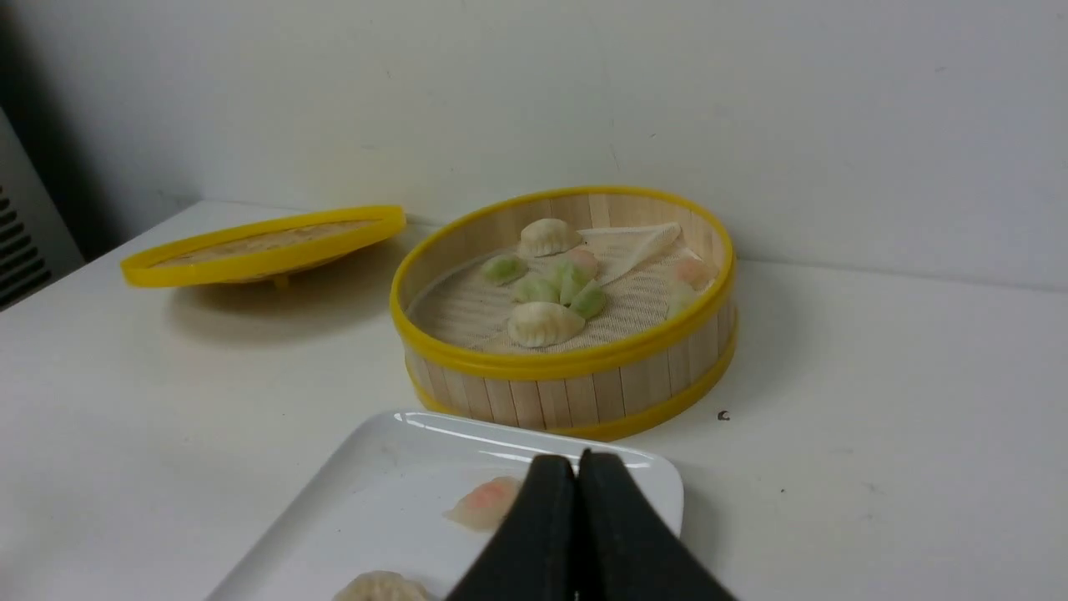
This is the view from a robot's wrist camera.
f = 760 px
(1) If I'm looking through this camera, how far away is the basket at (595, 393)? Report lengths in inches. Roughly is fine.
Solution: 19 in.
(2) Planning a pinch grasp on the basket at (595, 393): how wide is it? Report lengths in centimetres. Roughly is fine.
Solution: 25 cm.
